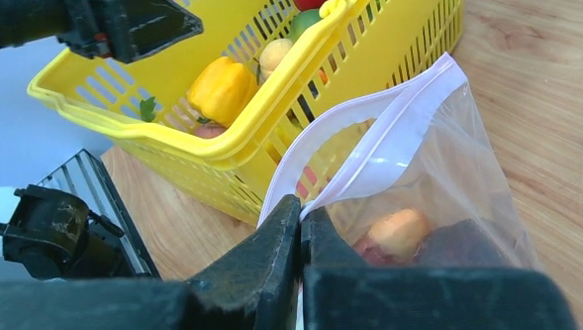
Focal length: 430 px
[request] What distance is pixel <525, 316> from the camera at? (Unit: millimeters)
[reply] about 31 millimeters
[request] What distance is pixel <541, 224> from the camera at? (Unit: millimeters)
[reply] about 390 millimeters
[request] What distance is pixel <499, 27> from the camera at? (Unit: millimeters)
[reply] about 571 millimeters
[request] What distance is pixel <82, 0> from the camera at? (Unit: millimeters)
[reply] about 314 millimeters
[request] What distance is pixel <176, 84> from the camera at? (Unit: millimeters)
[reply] about 562 millimeters
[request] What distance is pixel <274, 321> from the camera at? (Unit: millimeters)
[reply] about 74 millimeters
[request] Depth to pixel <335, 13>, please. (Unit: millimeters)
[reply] about 302 millimeters
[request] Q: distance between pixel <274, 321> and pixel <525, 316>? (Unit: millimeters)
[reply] about 50 millimeters
